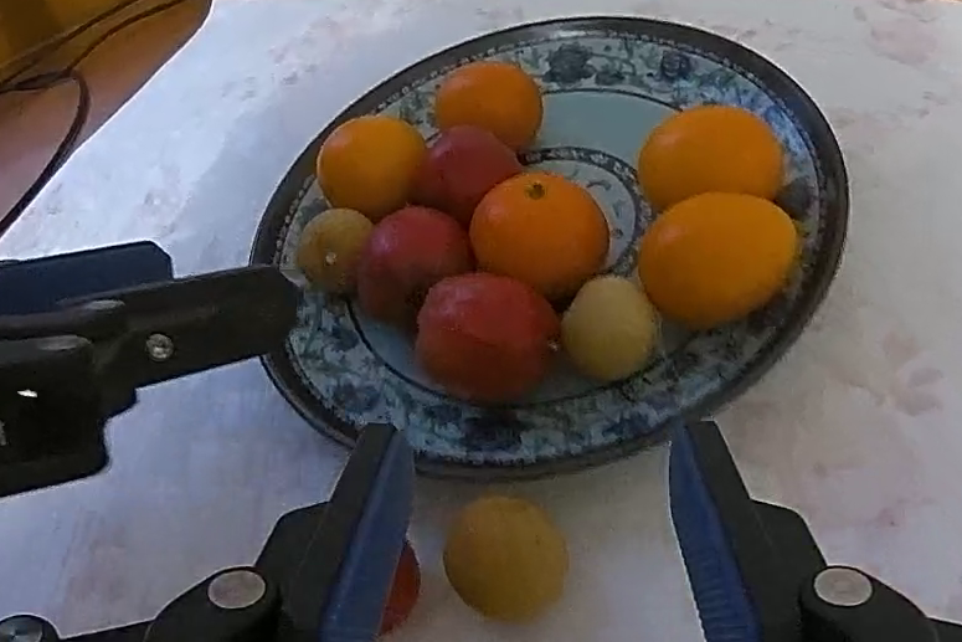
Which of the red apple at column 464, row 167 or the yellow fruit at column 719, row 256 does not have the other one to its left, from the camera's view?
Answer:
the red apple
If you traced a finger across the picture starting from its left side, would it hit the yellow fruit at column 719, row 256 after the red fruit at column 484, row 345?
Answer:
yes
